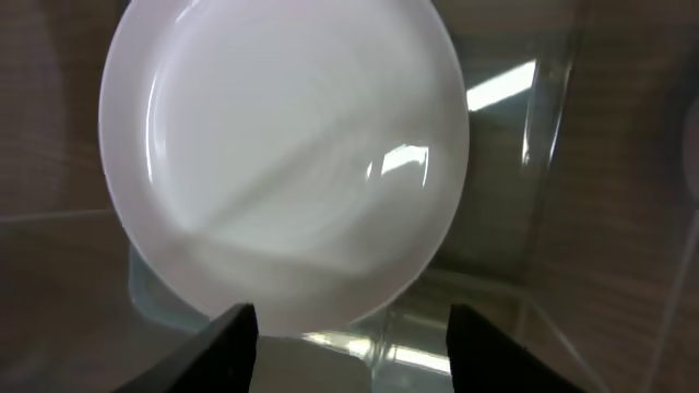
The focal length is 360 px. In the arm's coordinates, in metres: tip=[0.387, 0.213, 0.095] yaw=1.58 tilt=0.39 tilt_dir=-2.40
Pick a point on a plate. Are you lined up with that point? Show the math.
Plate: at (284, 153)
Where the gripper would land: (393, 239)
Gap right in the image ≈ -0.061 m
Gap up in the image ≈ 0.043 m
Image right, in the arm's axes = (cos(yaw), sin(yaw)) = (cos(1.58), sin(1.58)) = (-0.009, 1.000)
Image up, in the arm's axes = (-sin(yaw), cos(yaw)) = (-1.000, -0.009)
Move = gap right × image right + gap up × image up = -0.061 × (-0.009, 1.000) + 0.043 × (-1.000, -0.009) = (-0.042, -0.061) m
Goal = tip + move = (0.387, 0.213) + (-0.042, -0.061) = (0.345, 0.152) m
Length of the move = √((-0.042)² + (-0.061)²) = 0.074 m
Lined up (within 0.02 m)? 0.074 ≥ 0.02, so no
